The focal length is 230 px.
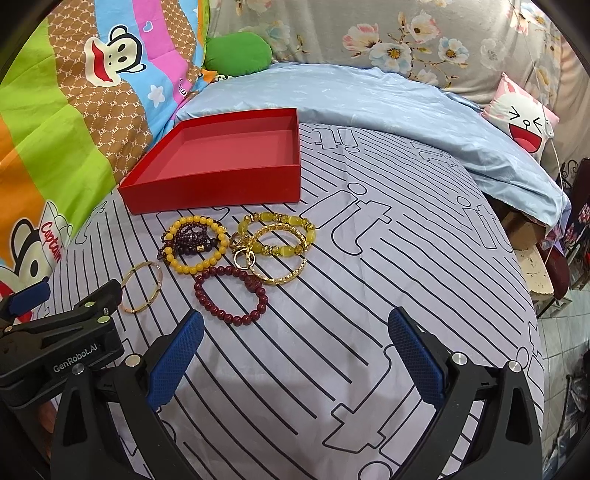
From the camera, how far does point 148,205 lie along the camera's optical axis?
0.25 metres

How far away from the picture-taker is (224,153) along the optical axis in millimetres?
359

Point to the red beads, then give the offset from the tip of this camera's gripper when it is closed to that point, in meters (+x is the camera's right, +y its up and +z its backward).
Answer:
(232, 294), offset (-0.057, -0.004, -0.065)

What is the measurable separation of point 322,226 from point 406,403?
0.19m

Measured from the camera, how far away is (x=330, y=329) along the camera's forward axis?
0.568 ft

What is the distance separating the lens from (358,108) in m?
0.44

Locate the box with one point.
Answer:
[221, 166]

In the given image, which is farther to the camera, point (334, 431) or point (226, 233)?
point (226, 233)

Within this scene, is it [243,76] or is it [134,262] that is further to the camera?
[243,76]

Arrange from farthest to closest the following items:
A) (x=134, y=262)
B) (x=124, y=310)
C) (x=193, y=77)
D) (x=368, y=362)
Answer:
(x=193, y=77) > (x=134, y=262) > (x=124, y=310) > (x=368, y=362)

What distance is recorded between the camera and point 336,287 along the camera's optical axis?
0.647 ft

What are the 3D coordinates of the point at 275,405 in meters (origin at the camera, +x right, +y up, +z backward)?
(-0.014, -0.112, -0.135)

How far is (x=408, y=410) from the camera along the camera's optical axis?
125 mm

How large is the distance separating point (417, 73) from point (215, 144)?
3.753ft

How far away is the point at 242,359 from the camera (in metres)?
0.16

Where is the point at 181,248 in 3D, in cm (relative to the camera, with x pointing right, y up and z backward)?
(-12.1, 0.1, -22.2)

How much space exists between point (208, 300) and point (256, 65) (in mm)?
1109

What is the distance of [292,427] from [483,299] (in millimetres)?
220

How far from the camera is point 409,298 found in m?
0.19
